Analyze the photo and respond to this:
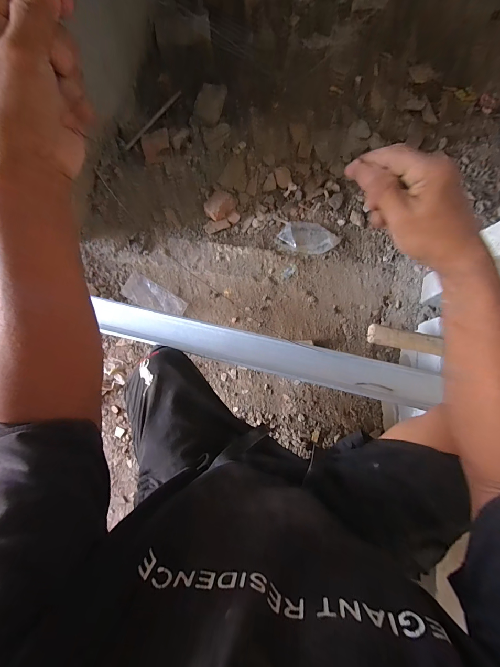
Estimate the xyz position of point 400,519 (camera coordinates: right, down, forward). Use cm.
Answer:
(22.1, 27.3, 42.7)

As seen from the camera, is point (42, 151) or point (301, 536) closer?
point (42, 151)

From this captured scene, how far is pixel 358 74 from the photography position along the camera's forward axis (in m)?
1.014

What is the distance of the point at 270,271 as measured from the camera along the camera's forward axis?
843 mm

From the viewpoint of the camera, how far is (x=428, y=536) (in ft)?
1.332

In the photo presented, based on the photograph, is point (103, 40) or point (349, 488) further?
point (103, 40)

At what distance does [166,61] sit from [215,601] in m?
1.416

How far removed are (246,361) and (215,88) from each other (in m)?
0.884

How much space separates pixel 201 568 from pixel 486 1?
1.872 metres

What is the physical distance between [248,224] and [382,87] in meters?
0.688

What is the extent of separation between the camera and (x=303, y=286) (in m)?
0.833

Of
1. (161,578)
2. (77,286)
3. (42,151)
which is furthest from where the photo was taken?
(77,286)

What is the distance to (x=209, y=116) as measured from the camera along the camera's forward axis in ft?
3.062

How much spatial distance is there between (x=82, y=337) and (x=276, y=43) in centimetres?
134.0

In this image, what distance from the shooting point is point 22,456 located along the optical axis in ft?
0.688

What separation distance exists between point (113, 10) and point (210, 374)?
108.5cm

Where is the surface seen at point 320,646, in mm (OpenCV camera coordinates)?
(44, 196, 183)

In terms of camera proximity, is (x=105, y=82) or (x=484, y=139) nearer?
(x=105, y=82)

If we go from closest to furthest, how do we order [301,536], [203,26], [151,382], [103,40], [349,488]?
[301,536], [349,488], [151,382], [103,40], [203,26]

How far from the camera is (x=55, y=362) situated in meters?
0.253

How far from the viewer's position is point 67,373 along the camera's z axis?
264mm

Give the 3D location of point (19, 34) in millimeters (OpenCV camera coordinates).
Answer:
(-137, -178, 173)

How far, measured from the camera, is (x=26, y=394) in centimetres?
23.9
